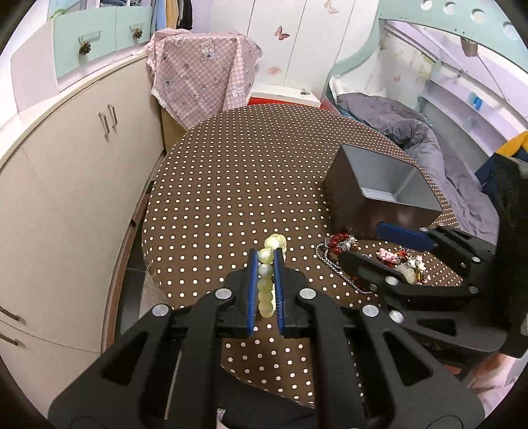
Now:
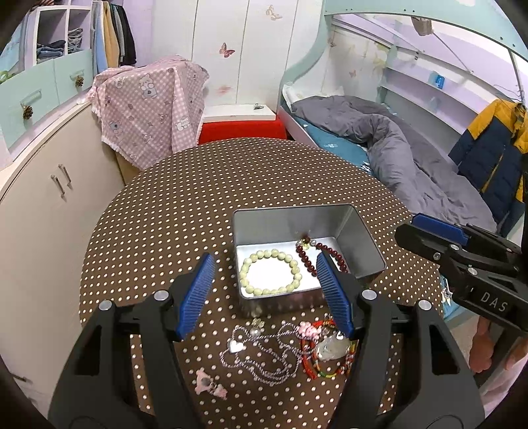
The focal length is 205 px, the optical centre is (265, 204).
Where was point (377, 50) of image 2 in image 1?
[423, 61]
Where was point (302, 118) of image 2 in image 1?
[346, 111]
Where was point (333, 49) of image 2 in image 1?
[382, 51]
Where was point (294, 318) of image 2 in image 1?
[374, 245]
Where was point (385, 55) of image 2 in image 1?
[430, 67]
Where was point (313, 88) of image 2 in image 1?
[358, 85]
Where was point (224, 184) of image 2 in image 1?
[306, 135]
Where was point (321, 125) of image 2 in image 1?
[363, 120]
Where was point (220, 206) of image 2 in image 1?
[305, 150]
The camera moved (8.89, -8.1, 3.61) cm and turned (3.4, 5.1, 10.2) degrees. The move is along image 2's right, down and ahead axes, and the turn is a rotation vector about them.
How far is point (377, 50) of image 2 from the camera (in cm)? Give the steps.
In image 1: (423, 61)
Lens distortion: too large to triangulate
Depth: about 139.1 cm
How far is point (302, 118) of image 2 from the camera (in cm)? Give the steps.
In image 1: (346, 111)
Lens distortion: too large to triangulate
Depth: about 137.5 cm
